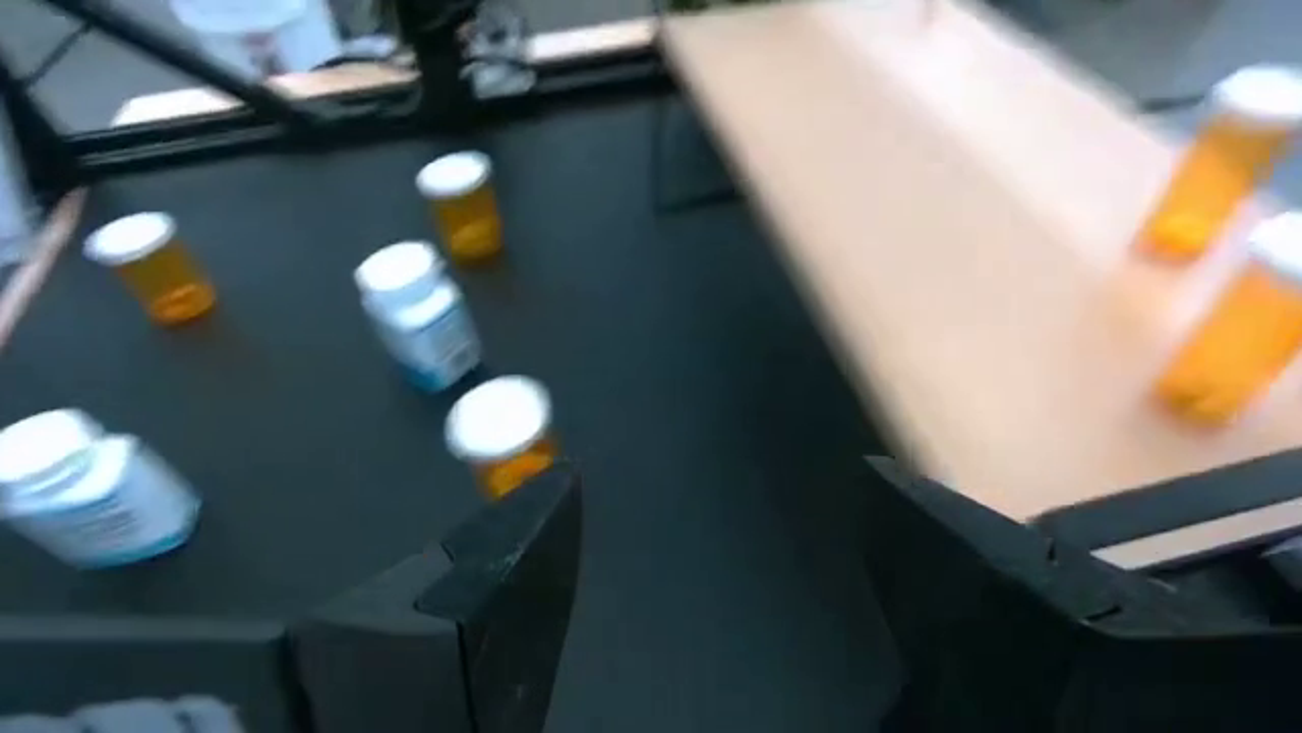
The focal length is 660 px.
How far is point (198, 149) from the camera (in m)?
0.61
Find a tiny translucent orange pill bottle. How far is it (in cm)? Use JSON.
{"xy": [1241, 143], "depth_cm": 21.2}
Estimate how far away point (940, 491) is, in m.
0.09
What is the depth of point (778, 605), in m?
0.32
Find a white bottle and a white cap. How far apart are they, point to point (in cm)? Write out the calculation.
White bottle: pixel (96, 499), depth ≈ 31.2 cm
White cap: pixel (499, 418), depth ≈ 31.6 cm
Difference in the image plane ≈ 19.6 cm
Depth difference = 31.6 - 31.2 = 0.4 cm
Total distance = sqrt(difference in the image plane^2 + depth difference^2) = sqrt(19.6^2 + 0.4^2) = 19.6 cm
